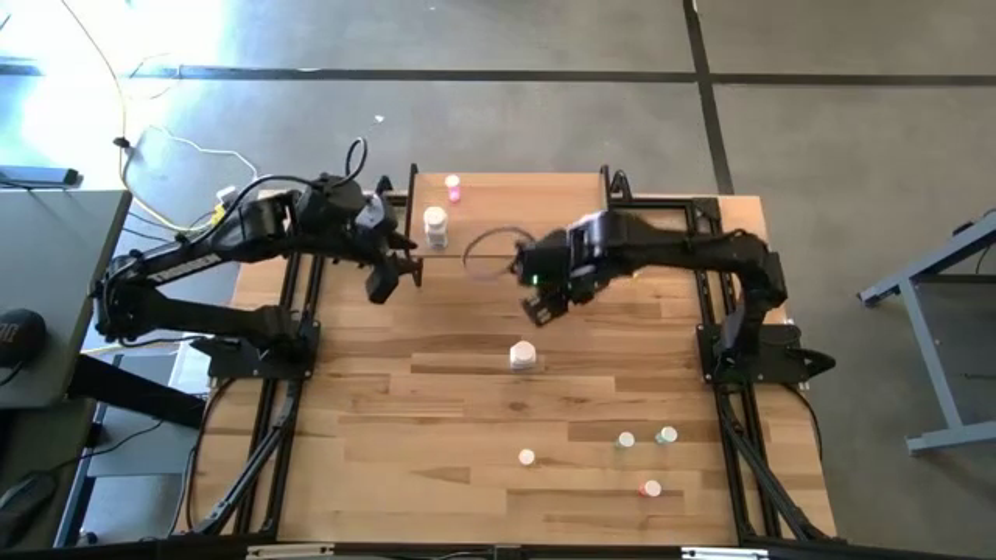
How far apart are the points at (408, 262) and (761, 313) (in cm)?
56.5
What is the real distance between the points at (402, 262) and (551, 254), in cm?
26.6
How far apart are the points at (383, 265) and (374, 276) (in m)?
0.02
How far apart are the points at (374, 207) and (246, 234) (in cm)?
17.9
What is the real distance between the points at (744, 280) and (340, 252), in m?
0.57
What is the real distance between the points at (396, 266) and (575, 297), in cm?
27.5
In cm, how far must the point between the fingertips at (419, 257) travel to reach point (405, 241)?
3.5
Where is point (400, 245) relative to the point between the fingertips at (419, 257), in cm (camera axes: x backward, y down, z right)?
0.5, -2.1, -3.1
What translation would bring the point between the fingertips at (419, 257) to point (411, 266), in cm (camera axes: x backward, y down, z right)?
3.7, 1.7, -0.7
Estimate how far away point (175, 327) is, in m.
0.77
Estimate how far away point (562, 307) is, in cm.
76.8
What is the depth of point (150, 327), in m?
0.72
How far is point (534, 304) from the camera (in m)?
0.75
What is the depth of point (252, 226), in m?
0.65
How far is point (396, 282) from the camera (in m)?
0.73
